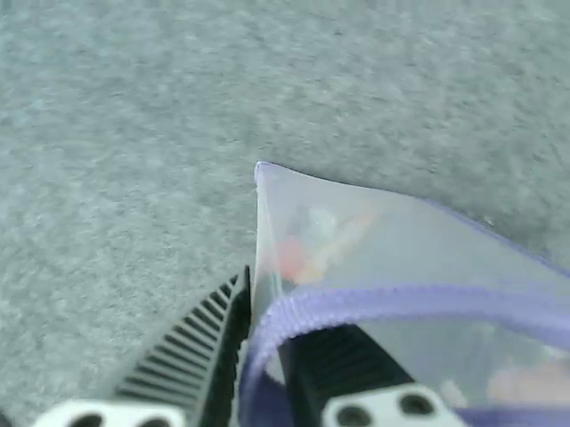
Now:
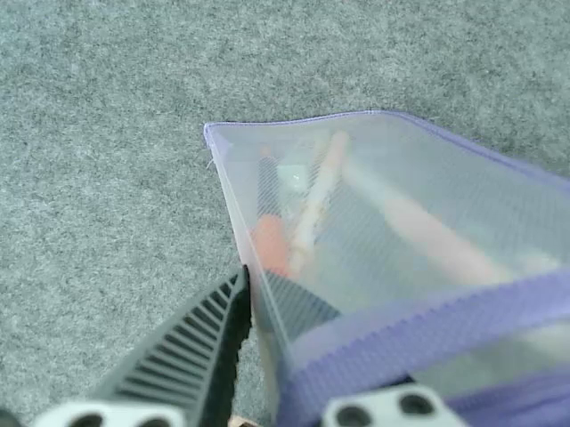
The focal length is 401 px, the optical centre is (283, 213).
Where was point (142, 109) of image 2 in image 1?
[215, 134]
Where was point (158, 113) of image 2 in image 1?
[230, 140]
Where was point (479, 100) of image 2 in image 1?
[520, 180]
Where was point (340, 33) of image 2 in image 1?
[402, 99]
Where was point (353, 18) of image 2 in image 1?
[415, 88]
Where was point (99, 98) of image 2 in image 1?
[179, 118]
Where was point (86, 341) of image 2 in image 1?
[124, 335]
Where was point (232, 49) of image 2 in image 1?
[305, 96]
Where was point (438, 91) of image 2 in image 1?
[483, 165]
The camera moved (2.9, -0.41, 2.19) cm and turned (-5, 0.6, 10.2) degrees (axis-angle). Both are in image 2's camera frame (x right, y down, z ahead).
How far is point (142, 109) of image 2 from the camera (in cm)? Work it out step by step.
Match in image 1: (215, 134)
Lens distortion: small
Corrected for the turn = (215, 134) rotated by (5, -0.6, -10.2) degrees = (193, 111)
Shift in x = 193 − 142 = 51 px
Pixels from centre = 193 − 283 = -90 px
Depth = (focal length × move right − pixels from centre × move ahead) / shift = (401 × 2.9 − (-90) × 2.19) / 51 = (1162.9 − (-197.1)) / 51 = 1360 / 51 = 26.7 cm
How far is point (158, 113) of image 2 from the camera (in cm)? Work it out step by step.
Match in image 1: (230, 140)
Lens distortion: small
Corrected for the turn = (230, 140) rotated by (5, -0.6, -10.2) degrees = (209, 114)
Shift in x = 209 − 158 = 51 px
Pixels from centre = 209 − 283 = -74 px
Depth = (focal length × move right − pixels from centre × move ahead) / shift = (401 × 2.9 − (-74) × 2.19) / 51 = (1162.9 − (-162.06)) / 51 = 1324.96 / 51 = 26.0 cm
